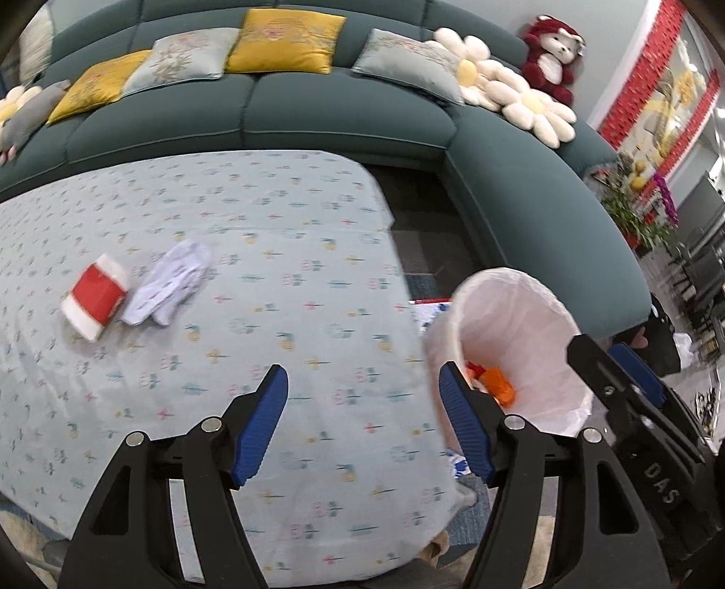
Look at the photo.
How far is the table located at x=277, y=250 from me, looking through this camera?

roughly 32.3 centimeters

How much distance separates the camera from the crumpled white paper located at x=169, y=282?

roughly 24.9 centimeters

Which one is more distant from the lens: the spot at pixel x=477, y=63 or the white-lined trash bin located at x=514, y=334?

the spot at pixel x=477, y=63

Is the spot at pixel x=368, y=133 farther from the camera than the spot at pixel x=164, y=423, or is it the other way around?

the spot at pixel x=368, y=133

